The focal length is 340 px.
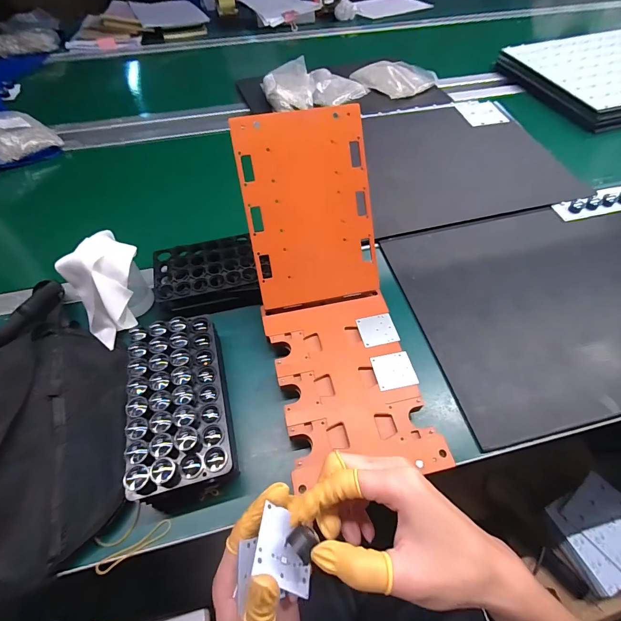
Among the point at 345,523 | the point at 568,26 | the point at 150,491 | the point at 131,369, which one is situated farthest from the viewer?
the point at 568,26

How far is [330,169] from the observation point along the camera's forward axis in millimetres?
431

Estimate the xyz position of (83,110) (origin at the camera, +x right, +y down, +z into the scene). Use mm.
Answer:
(-799, -705, 1215)

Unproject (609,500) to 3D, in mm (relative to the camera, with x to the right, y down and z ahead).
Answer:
(682, 434, 781)

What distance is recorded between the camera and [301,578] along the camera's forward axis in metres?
0.23

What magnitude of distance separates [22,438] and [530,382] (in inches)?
24.49

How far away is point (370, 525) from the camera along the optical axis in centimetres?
26.2

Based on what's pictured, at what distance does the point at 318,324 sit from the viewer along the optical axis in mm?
458

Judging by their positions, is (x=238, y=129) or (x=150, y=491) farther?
(x=238, y=129)

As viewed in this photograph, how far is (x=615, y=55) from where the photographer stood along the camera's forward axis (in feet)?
2.97

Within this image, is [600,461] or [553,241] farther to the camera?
[600,461]

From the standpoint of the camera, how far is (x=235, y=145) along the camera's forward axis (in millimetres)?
411

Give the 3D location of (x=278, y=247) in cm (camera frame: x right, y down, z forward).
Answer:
(-4.2, -8.1, 44.4)

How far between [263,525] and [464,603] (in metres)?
0.13

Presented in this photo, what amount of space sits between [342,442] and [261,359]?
168 millimetres

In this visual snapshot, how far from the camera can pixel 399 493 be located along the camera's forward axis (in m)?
0.22

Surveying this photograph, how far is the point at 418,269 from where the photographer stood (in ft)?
1.79

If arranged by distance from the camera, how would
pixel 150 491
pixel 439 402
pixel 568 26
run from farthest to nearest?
1. pixel 568 26
2. pixel 439 402
3. pixel 150 491

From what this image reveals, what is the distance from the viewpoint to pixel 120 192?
87.9 centimetres

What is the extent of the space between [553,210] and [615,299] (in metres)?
0.20

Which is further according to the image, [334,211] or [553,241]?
[553,241]

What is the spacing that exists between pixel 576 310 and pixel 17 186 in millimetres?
1103

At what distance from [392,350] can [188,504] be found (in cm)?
29.0
